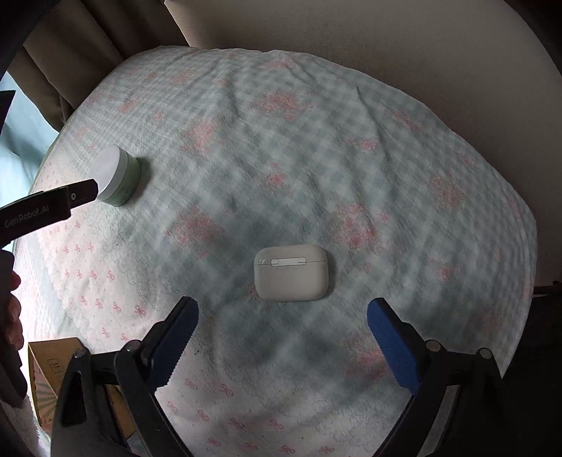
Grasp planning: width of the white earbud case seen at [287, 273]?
6 cm
